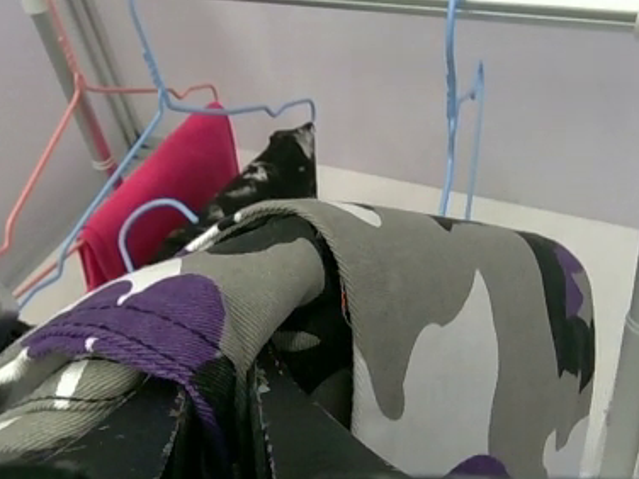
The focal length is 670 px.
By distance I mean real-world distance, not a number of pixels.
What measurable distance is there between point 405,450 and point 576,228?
0.756 meters

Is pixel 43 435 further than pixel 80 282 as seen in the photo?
No

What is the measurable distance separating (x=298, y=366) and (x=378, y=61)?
0.757 meters

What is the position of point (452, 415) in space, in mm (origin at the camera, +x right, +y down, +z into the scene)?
(34, 46, 177)

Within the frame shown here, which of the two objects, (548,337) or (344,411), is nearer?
(344,411)

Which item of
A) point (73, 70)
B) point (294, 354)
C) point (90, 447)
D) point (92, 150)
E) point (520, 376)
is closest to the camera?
point (90, 447)

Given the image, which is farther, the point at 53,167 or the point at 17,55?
the point at 53,167

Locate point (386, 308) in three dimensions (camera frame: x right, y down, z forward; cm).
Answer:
(1.5, 1.5, 15.1)

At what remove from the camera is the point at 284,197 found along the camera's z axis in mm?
619

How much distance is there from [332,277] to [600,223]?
790 mm

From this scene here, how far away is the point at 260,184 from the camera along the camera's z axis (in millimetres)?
603

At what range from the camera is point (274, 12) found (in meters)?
0.870

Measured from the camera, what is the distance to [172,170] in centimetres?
65.2

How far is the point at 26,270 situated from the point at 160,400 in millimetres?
986

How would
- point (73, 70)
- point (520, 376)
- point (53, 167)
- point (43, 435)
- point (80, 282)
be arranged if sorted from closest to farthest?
1. point (43, 435)
2. point (520, 376)
3. point (73, 70)
4. point (80, 282)
5. point (53, 167)

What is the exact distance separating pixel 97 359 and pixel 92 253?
0.502 m

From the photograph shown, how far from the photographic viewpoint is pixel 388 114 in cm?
89.7

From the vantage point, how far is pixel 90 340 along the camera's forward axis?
0.337 feet

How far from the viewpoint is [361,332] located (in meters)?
0.144

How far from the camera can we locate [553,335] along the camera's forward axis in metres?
0.218

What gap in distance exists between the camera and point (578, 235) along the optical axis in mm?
848

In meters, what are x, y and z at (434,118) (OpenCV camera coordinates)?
(0.143, -0.153, 0.865)

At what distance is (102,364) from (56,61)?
54.2 cm
